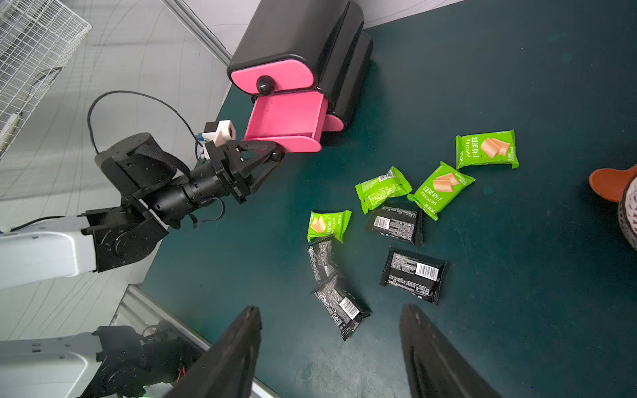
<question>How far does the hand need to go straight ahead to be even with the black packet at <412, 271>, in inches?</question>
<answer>I'd say 6.8 inches.</answer>
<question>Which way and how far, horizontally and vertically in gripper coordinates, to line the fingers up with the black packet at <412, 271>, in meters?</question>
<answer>Move the gripper 0.121 meters to the right and 0.141 meters down.</answer>
